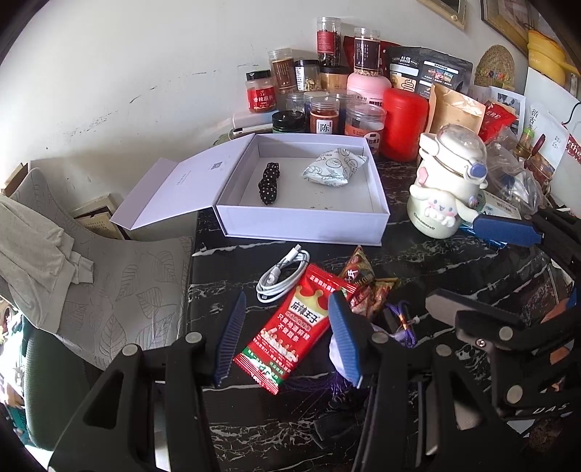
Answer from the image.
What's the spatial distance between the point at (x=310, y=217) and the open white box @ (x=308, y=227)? approximately 0.7 inches
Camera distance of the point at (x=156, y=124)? approximately 19.9 inches
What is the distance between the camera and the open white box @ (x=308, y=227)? approximately 11.4 inches
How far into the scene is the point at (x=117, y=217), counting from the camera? approximately 14.1 inches
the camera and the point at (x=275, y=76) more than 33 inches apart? no
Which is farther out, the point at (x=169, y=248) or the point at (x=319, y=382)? the point at (x=169, y=248)
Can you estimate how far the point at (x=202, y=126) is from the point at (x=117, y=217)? approximately 13.7 inches
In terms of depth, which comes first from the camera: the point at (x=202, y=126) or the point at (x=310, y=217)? the point at (x=310, y=217)
